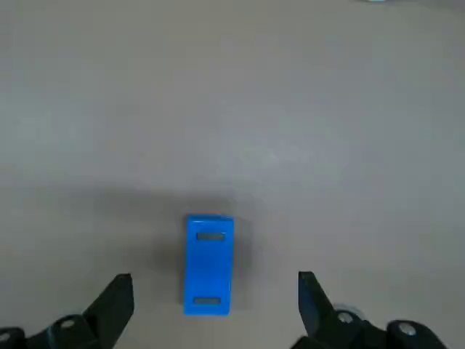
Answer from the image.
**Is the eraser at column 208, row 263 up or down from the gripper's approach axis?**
Go down.

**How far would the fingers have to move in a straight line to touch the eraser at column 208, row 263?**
It measures 16.4 centimeters.

